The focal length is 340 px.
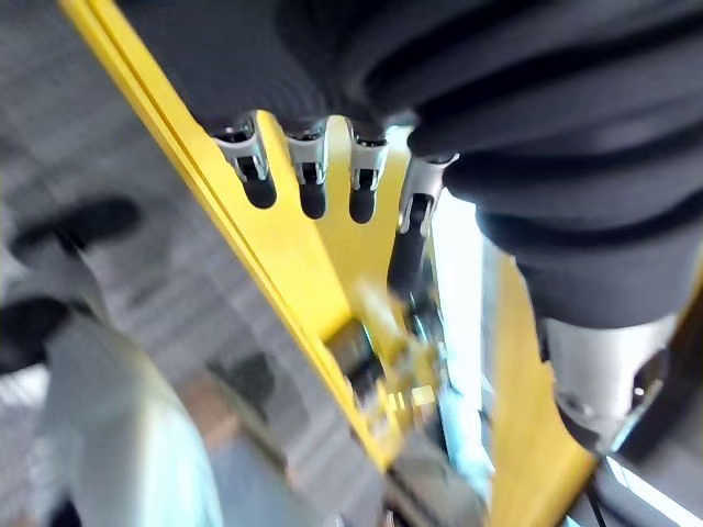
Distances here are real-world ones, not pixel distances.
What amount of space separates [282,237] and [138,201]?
319 millimetres

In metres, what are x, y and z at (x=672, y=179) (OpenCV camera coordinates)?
(0.072, -0.024, 0.078)

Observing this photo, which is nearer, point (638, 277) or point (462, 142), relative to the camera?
point (462, 142)

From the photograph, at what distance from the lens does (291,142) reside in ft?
0.487

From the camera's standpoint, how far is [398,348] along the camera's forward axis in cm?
94.7

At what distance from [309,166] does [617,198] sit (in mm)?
123

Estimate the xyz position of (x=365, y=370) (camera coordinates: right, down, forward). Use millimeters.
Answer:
(16, 225, 880)

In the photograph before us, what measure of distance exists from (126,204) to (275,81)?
72.6cm

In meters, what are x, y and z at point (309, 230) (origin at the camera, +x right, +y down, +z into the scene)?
(-0.089, -0.095, 0.615)

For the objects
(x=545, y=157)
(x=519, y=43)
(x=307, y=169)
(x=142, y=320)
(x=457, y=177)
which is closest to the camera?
(x=519, y=43)

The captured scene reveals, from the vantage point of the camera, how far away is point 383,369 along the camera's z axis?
0.944 meters

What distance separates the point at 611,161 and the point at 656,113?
0.037 feet

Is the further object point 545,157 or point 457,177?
point 457,177

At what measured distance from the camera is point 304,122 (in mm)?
112

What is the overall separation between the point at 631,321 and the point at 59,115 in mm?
794

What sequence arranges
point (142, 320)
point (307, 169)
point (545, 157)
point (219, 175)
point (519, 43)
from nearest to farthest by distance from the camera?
point (519, 43), point (545, 157), point (307, 169), point (219, 175), point (142, 320)

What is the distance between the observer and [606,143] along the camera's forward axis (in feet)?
0.235

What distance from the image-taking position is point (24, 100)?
1.752 ft

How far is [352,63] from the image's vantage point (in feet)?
0.249

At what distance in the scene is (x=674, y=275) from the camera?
109 millimetres

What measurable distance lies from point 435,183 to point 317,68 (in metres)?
0.063

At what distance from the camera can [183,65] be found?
0.075m
